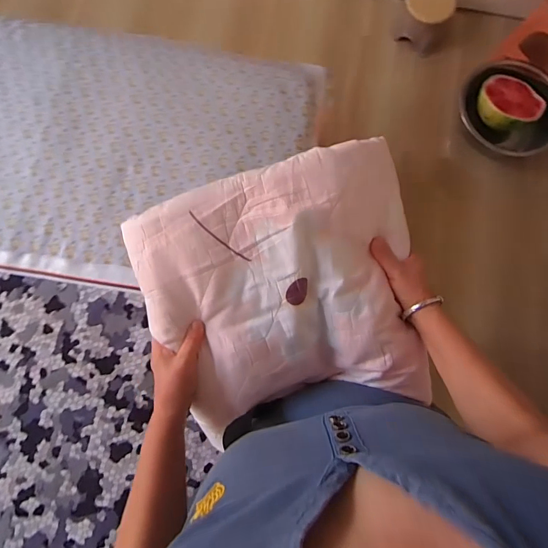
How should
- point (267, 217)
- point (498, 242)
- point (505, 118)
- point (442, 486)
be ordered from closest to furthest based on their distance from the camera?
point (442, 486)
point (267, 217)
point (505, 118)
point (498, 242)

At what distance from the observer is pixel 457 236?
5.589ft

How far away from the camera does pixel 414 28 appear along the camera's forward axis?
1.560 metres

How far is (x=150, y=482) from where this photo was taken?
0.407 m

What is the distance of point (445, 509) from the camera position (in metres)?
0.202

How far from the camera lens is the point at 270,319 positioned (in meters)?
0.466

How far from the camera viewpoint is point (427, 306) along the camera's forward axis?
45.8 cm

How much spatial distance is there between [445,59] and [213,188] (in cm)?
179.5

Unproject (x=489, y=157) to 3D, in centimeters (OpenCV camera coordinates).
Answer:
(92.7, -50.3, 159.4)

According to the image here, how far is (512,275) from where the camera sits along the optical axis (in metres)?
1.582

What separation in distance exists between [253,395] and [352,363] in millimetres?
133

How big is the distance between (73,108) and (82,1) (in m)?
1.182

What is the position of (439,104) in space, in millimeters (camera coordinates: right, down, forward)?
(752, -767, 1679)

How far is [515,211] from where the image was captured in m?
1.580

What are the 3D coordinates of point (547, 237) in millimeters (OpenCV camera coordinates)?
(1116, -147, 1514)

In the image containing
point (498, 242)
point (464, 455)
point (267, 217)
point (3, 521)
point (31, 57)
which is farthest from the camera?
point (498, 242)

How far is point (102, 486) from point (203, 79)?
95.2 cm

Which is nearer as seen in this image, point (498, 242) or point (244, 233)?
point (244, 233)

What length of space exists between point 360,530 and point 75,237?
2.756 feet

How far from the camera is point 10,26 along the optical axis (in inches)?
37.69

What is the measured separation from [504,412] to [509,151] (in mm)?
1530

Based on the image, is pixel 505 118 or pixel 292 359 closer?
pixel 292 359

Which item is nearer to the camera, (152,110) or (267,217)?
(267,217)
